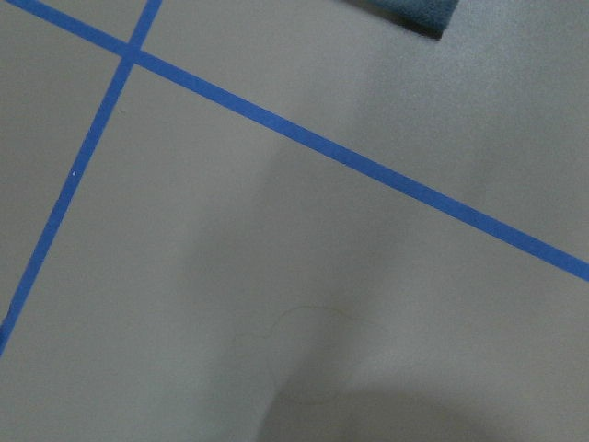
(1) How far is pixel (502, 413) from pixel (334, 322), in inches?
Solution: 4.7 inches
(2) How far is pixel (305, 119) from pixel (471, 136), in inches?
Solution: 4.2 inches
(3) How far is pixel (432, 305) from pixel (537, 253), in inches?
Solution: 2.8 inches
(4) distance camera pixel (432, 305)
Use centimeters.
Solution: 27.2 centimeters
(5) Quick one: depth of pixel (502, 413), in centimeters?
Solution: 26.9 centimeters
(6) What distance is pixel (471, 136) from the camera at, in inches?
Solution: 10.5 inches
